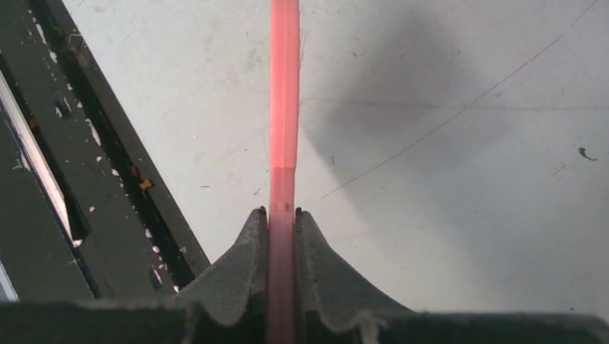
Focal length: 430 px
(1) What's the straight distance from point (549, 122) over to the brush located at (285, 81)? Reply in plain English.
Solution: About 215 mm apart.
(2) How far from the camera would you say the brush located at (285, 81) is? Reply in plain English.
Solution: Its depth is about 146 mm.
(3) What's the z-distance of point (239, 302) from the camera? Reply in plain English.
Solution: Depth: 73 mm.
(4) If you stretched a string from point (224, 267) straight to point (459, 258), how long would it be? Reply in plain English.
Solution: approx 229 mm
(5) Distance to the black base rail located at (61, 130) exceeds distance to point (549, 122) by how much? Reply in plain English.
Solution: The gap is 47 mm.
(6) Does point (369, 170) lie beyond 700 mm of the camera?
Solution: No.
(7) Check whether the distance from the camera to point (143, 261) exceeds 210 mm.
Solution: Yes.
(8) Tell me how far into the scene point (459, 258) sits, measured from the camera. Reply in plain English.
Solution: Roughly 285 mm from the viewpoint.
